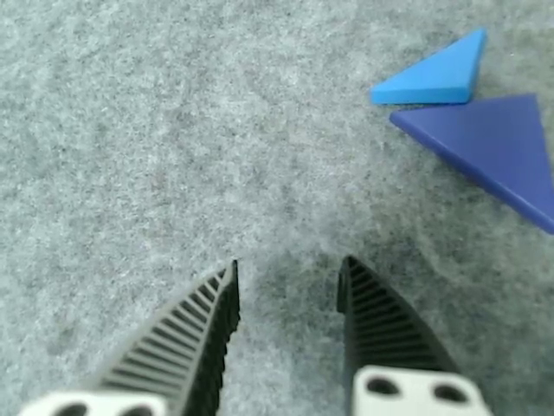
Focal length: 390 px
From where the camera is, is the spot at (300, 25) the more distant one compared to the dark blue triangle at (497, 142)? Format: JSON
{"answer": true}
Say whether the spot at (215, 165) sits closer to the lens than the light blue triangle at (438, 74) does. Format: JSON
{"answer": false}
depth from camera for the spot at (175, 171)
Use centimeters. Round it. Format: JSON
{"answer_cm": 16}
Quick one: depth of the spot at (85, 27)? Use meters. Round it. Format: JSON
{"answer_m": 0.17}
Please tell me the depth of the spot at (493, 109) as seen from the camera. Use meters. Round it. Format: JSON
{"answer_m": 0.14}
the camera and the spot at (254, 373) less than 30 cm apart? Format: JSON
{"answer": true}
